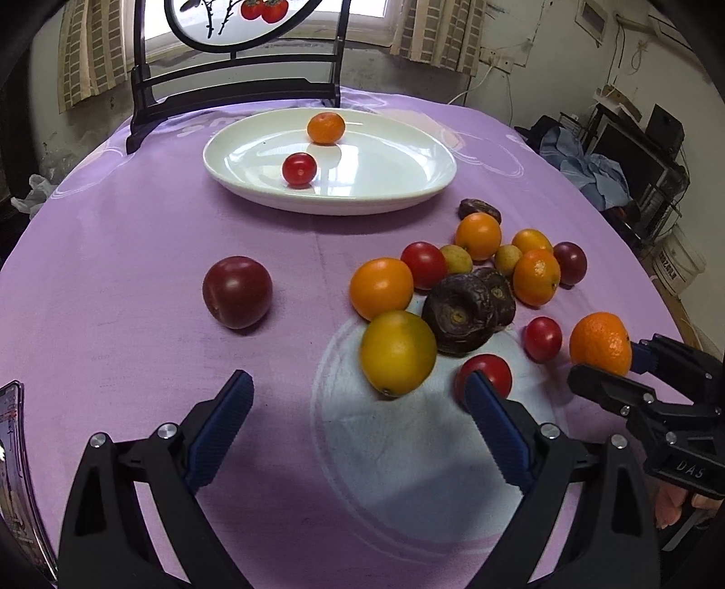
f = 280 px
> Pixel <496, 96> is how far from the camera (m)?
0.909 m
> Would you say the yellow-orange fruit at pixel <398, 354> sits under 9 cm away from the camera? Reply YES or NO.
NO
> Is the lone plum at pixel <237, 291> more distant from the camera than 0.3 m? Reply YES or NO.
NO
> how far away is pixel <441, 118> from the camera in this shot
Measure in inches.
16.9 in
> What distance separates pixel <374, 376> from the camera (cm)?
11.9 cm
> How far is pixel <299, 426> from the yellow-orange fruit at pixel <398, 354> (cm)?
5.9 cm
